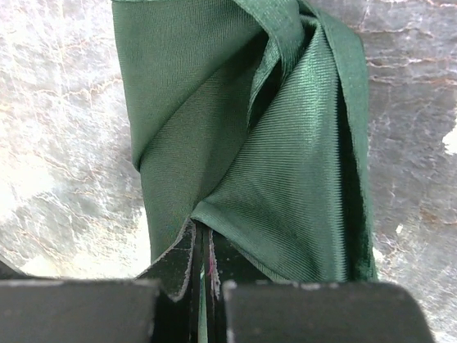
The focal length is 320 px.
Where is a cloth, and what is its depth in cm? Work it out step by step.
Location: (245, 81)
Opposite edges: (131, 135), (366, 125)
Apparent size = √((366 − 131)² + (135 − 125)²) = 235 px
Real size ≈ 9.4 cm
Depth = focal length × real size / apparent size = 320 × 9.4 / 235 = 12.8 cm
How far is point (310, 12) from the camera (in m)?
0.097
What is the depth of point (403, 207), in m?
0.110
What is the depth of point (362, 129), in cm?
10.1
